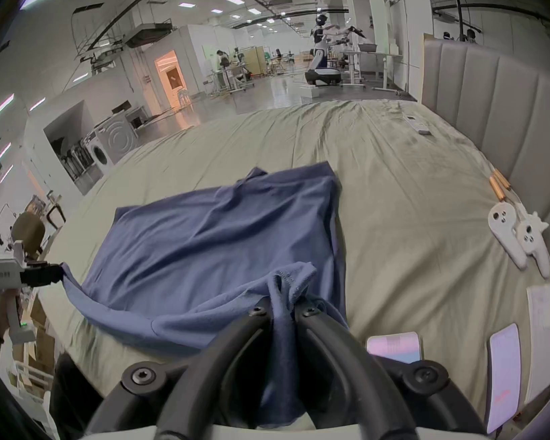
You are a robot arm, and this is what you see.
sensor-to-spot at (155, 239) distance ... 0.4 meters
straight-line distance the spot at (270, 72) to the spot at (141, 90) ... 4.8 meters
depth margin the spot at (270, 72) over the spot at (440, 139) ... 5.0 meters
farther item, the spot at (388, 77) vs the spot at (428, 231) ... the spot at (388, 77)
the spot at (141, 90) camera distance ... 4.8 meters
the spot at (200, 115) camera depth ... 3.6 meters
